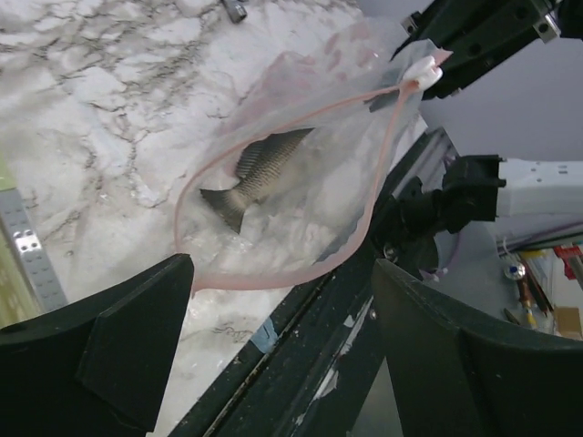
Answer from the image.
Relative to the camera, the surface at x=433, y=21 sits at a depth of 26 cm.
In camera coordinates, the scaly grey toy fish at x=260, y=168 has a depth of 40 cm.
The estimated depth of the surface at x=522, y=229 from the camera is 77 cm.
